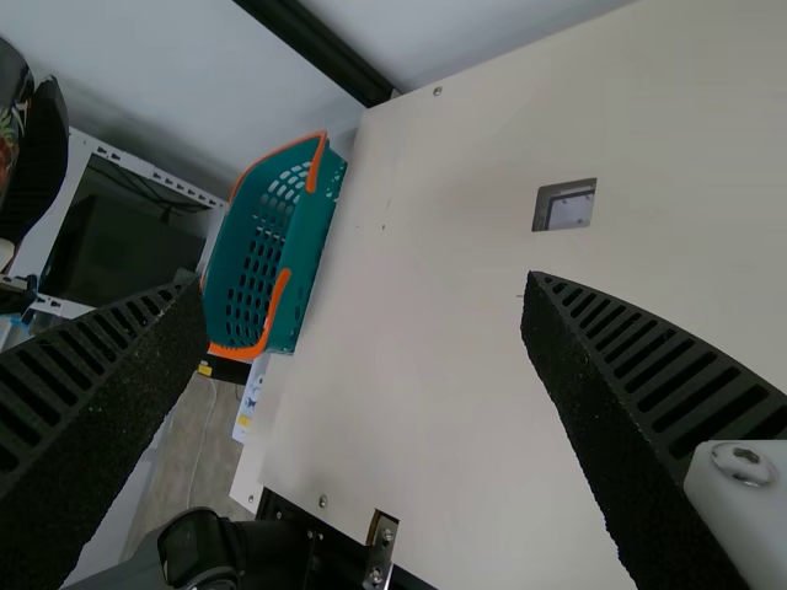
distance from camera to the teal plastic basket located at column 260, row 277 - 0.932 m
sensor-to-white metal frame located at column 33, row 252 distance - 1.042 m
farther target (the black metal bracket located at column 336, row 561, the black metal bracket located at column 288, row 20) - the black metal bracket located at column 288, row 20
